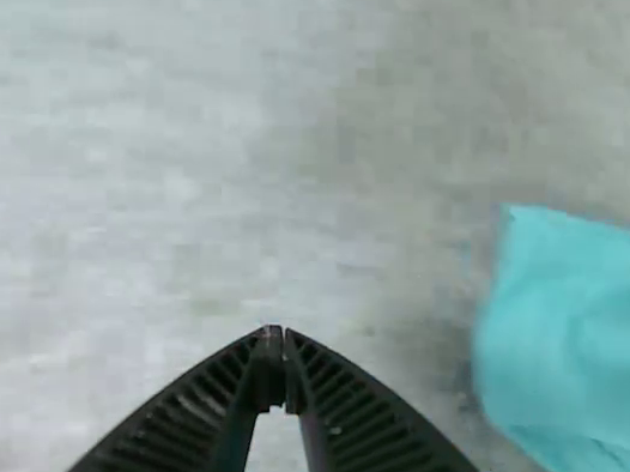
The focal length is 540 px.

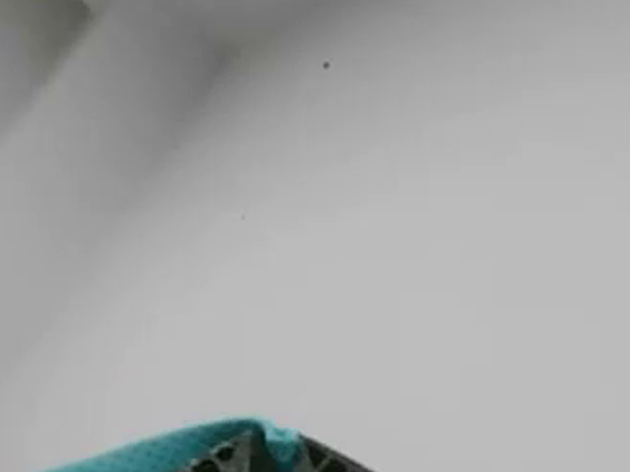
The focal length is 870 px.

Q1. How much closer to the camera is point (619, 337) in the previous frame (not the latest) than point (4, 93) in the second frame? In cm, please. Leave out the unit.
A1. 94.8

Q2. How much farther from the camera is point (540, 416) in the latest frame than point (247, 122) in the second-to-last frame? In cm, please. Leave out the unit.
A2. 19.4

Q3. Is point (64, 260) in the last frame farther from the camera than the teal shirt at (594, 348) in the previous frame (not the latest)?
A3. yes

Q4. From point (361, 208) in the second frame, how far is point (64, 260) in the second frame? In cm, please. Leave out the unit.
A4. 52.2

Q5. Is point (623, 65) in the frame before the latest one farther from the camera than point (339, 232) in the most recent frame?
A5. no

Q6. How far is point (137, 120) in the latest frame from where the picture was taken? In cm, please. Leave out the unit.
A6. 106.6

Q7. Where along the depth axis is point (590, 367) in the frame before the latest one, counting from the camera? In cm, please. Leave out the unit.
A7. 18.0

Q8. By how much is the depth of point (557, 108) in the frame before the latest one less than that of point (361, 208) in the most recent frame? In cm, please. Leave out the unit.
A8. 42.6

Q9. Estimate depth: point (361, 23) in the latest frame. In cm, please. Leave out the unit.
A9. 83.4

